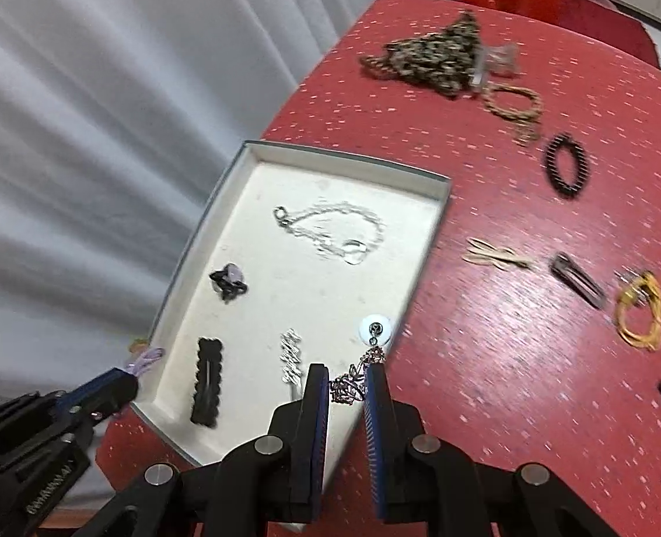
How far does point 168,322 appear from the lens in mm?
321

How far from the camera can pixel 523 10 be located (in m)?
0.552

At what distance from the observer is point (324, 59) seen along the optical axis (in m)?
0.400

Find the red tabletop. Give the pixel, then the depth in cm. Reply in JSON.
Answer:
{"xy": [528, 355], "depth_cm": 22.7}

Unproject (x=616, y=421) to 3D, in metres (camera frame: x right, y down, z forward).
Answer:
(0.212, 0.111, 0.185)

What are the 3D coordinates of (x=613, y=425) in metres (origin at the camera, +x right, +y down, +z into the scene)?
(0.210, 0.114, 0.186)

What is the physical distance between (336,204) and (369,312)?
0.100 metres

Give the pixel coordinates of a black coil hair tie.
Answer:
(566, 162)

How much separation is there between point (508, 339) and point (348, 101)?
0.936 ft

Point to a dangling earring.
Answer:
(362, 361)

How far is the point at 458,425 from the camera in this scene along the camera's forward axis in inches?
9.01

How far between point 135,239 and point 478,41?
569 mm

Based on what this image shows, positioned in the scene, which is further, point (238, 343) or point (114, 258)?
point (114, 258)

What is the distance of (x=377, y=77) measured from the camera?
358 mm

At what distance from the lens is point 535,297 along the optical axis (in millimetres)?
239

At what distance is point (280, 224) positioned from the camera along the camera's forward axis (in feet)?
1.073

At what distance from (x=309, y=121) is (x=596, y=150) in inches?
11.58

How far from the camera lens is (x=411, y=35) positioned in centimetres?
37.3

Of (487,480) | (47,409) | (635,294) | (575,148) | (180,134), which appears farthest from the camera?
(180,134)

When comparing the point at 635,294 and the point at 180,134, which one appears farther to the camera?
the point at 180,134
